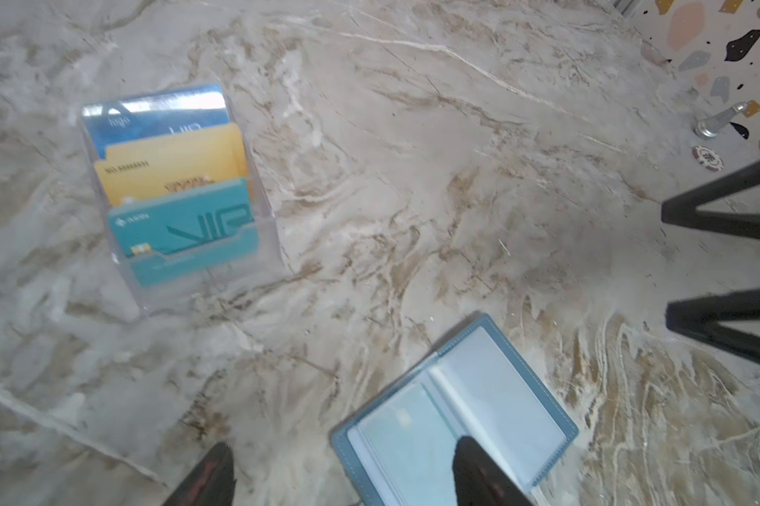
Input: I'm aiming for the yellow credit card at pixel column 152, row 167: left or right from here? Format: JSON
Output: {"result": "left"}
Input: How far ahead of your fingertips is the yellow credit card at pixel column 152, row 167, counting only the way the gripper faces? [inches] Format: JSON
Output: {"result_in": 6.5}
